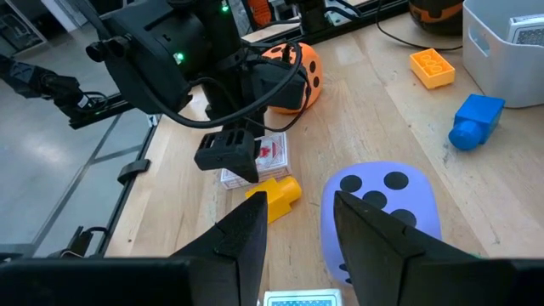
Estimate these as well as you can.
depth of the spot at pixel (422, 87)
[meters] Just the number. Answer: 0.369
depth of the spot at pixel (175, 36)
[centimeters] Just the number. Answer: 19.8
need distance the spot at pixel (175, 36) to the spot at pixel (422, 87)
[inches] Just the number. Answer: 12.7
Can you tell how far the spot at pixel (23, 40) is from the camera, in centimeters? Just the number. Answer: 420.4
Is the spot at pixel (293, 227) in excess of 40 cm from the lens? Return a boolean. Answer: false
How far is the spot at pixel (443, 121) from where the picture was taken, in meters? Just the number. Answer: 0.321
